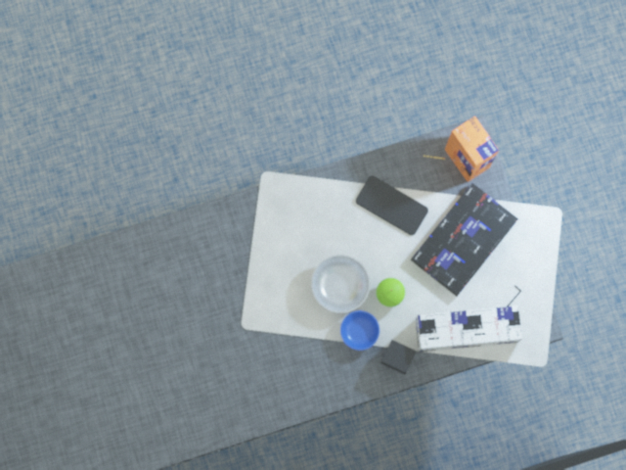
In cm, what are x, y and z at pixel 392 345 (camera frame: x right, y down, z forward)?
(17.3, 23.8, 347.0)

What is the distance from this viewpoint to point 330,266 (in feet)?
11.588

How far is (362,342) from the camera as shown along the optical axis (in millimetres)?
3510

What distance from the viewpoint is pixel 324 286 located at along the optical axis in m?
3.532

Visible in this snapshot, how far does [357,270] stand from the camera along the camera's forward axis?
138.94 inches

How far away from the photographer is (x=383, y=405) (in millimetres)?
4098

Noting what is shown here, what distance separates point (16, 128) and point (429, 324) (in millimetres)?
1372

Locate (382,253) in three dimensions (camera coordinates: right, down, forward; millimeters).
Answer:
(155, 40, 3551)

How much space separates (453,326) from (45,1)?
5.082 feet

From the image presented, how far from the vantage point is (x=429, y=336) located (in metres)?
3.448

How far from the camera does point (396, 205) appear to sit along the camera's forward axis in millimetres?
3562

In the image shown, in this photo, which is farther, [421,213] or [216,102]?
[216,102]

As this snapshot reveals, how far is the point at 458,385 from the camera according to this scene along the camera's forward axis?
161.76 inches

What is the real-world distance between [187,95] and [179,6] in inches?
9.71

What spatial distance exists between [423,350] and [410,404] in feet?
2.131

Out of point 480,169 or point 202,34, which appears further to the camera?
point 202,34
